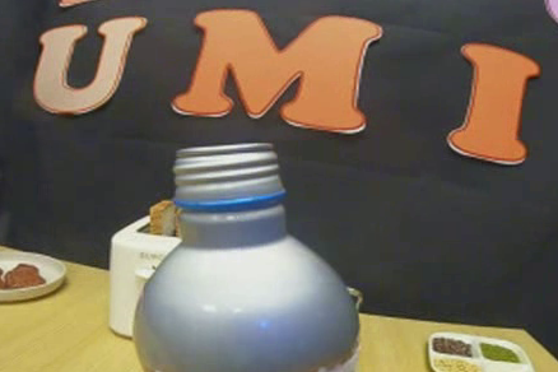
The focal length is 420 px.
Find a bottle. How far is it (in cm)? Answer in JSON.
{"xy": [245, 310], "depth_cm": 9.8}
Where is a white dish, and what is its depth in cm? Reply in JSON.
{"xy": [466, 370], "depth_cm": 50.2}
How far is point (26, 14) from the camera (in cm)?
77.8
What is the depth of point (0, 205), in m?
0.927
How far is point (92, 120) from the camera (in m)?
0.829
